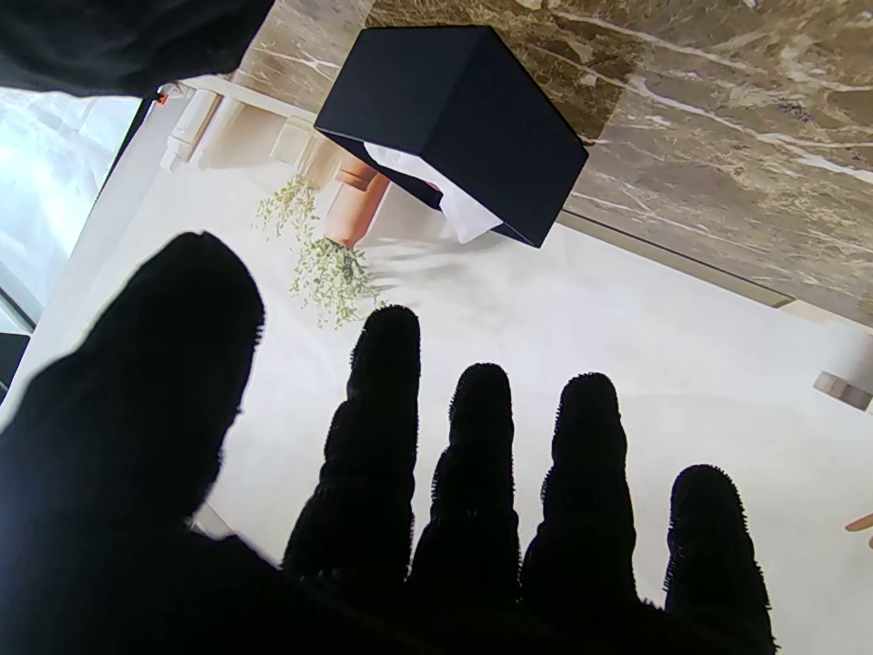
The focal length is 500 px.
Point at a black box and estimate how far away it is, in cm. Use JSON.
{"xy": [435, 96], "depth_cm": 26.2}
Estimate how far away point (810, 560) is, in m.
0.459
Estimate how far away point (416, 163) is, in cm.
29.1
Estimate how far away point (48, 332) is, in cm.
107.7
